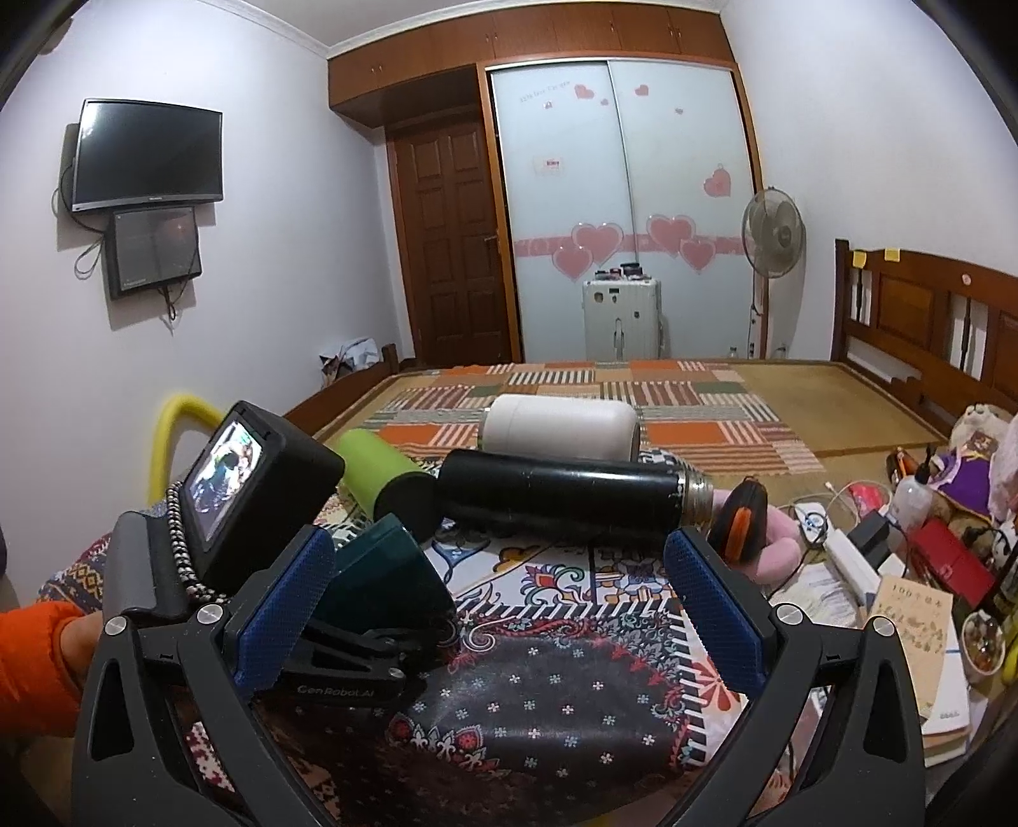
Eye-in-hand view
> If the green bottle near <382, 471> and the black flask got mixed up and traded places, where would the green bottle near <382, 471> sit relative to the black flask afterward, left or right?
right
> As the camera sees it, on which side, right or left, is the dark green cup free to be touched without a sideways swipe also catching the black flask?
left
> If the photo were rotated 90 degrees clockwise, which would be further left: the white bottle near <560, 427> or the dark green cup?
the dark green cup
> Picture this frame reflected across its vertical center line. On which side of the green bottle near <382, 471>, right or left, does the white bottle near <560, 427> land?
left
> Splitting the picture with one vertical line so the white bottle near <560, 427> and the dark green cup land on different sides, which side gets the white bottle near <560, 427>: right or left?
right
